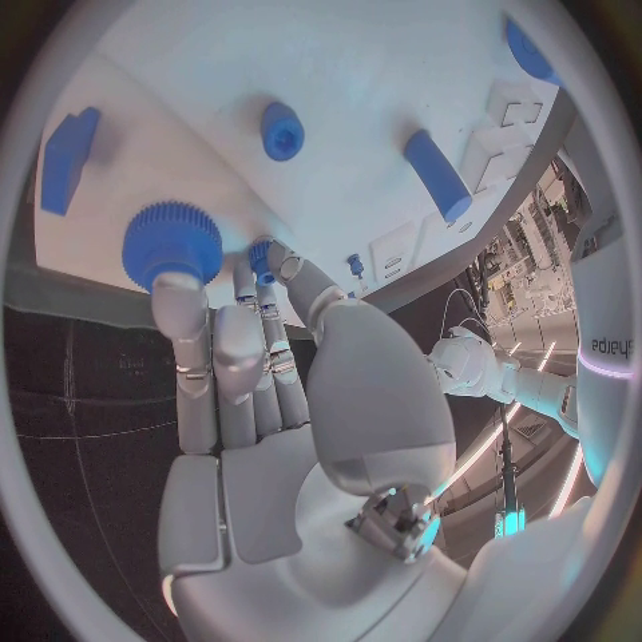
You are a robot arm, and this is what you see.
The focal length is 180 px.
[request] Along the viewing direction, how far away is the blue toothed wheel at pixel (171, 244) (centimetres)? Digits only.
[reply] 7
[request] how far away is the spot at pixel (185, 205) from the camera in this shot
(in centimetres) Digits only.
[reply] 7
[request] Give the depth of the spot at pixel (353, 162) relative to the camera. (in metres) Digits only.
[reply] 0.07
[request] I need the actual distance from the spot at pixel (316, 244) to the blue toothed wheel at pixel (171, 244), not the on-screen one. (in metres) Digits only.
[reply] 0.10
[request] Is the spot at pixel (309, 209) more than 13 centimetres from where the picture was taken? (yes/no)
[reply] No
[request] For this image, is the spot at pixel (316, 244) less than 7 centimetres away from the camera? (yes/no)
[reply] No
